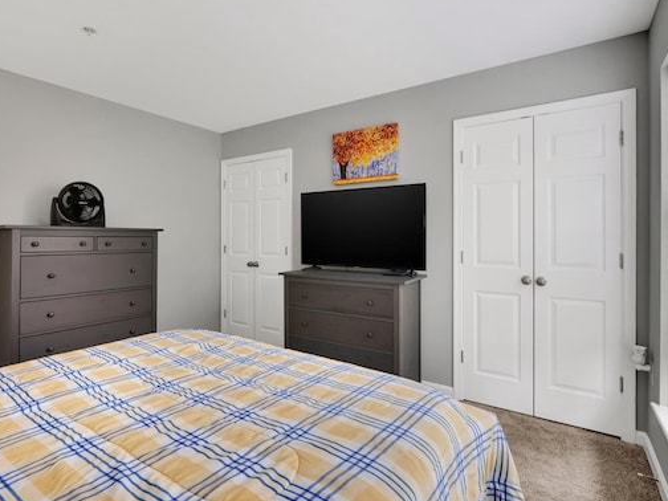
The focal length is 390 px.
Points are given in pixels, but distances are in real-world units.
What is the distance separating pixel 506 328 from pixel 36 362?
2.80 m

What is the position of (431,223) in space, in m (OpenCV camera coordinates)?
(0.76, -0.22, 3.10)

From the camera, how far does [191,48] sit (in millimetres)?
2440

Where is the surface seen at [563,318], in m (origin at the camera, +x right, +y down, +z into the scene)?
(1.50, 0.45, 2.65)

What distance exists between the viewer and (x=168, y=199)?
382 centimetres

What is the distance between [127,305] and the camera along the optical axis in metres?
2.96

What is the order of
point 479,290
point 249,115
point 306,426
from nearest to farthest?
point 306,426, point 479,290, point 249,115

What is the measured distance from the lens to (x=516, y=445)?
239 cm

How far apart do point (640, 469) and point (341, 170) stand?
2.80 m

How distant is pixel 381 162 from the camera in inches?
130

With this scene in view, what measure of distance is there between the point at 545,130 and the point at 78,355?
9.97 feet

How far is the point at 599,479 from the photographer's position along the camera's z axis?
2.10 m

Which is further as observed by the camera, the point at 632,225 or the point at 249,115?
the point at 249,115

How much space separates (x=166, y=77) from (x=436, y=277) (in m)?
2.61

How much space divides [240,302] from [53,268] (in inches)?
78.2

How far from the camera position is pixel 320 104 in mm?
3528

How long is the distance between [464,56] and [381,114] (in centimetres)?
84

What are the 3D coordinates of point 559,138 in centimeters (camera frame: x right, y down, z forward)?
(147, -74, 263)

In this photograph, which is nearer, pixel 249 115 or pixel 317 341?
pixel 317 341

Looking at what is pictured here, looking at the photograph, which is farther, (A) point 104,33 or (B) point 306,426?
(A) point 104,33

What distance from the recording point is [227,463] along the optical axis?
0.92m

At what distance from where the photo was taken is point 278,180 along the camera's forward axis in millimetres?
3924

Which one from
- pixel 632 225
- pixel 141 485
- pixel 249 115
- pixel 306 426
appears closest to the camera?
pixel 141 485
